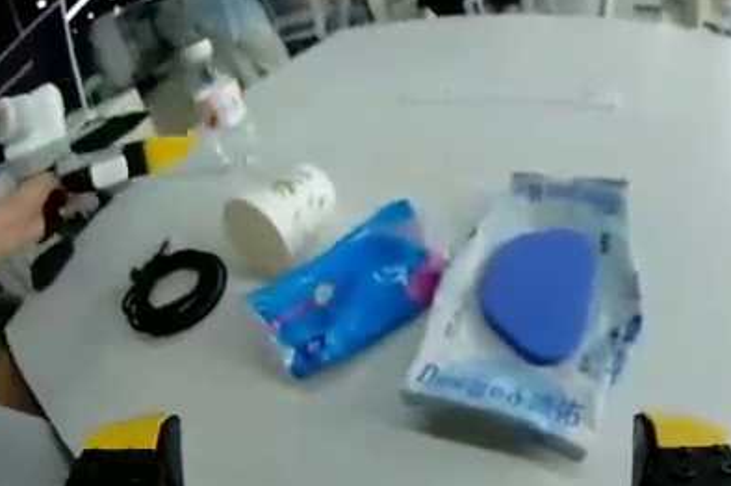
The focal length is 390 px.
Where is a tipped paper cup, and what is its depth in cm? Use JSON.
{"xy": [281, 216], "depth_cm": 28.4}
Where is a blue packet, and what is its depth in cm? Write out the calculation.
Position in the image: (349, 288)
Endpoints: (274, 343), (426, 244)
Span in pixels = √((426 - 274)² + (343 - 244)²) = 181 px
Physical span ≈ 12.0 cm
Depth = focal length · physical span / span in pixels = 390 · 12.0 / 181 = 25.9 cm
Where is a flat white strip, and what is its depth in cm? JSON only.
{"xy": [507, 99], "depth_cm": 47.6}
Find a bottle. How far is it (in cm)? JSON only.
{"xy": [219, 108], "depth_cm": 42.3}
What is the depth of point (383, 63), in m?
0.70
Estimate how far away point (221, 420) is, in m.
0.22
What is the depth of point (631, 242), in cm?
24.2
